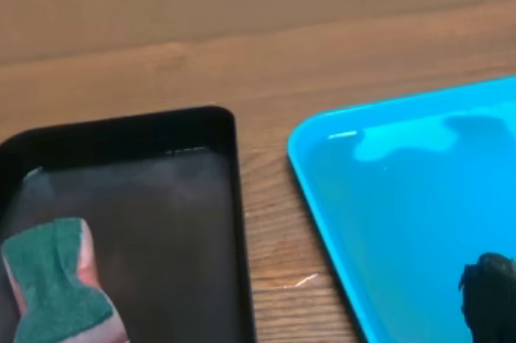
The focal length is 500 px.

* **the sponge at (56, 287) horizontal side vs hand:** left
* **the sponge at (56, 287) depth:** 27.1 centimetres
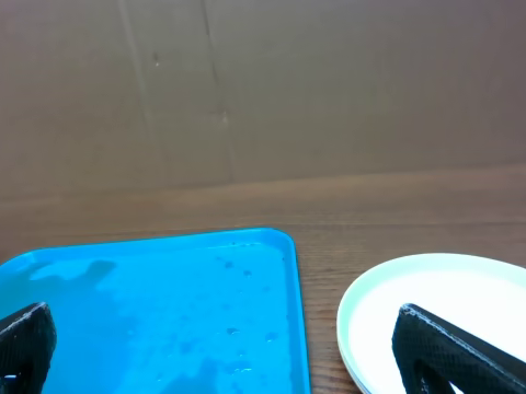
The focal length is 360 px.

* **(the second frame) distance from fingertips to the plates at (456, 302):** 29.8 centimetres
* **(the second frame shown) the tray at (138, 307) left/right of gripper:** left
